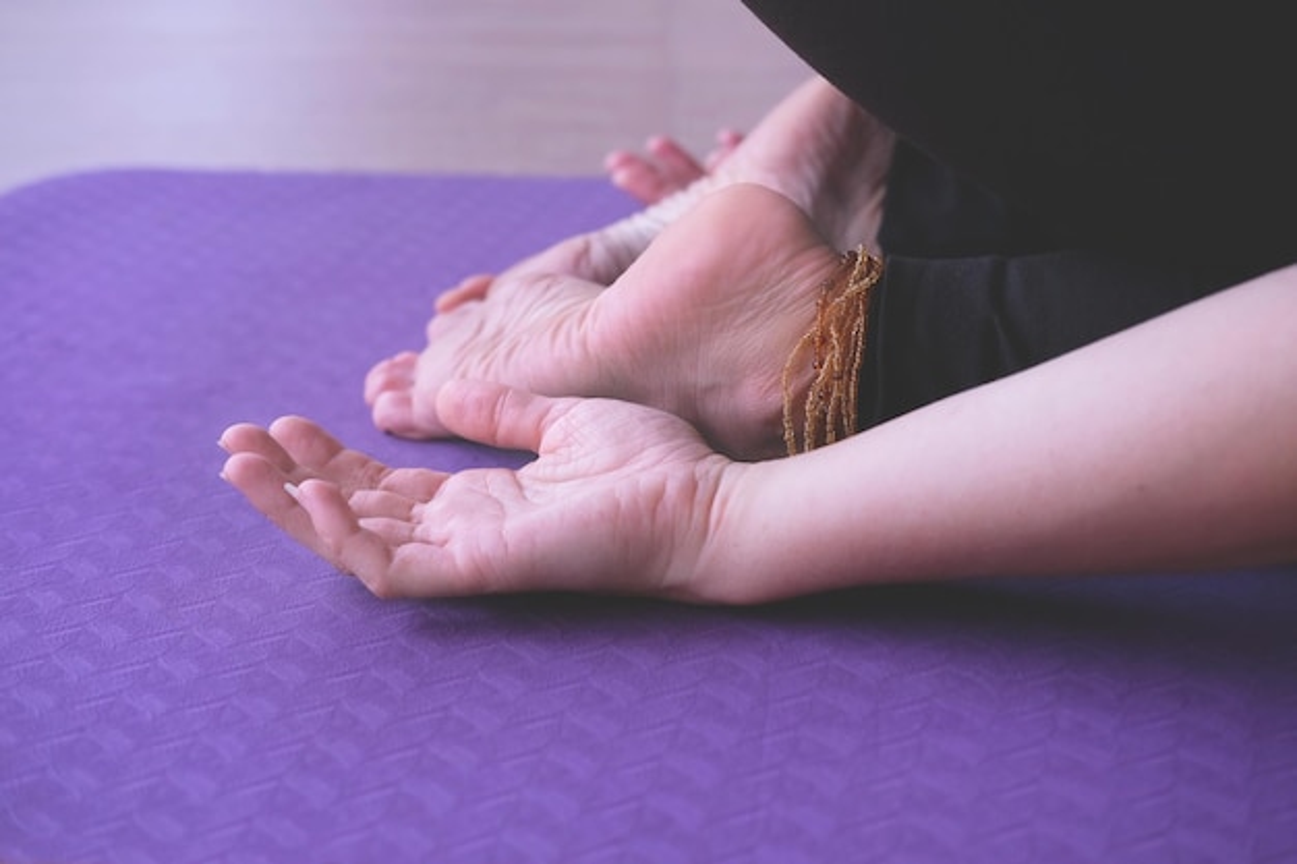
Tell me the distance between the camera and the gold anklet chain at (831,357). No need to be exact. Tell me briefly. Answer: The gold anklet chain at (831,357) sits about 0.96 m away.
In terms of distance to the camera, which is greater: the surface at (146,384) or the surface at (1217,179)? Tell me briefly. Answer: The surface at (146,384).
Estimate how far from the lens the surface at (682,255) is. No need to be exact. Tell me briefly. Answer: It's about 0.97 m away.
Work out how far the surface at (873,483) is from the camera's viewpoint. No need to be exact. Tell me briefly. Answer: It's roughly 0.87 m from the lens.
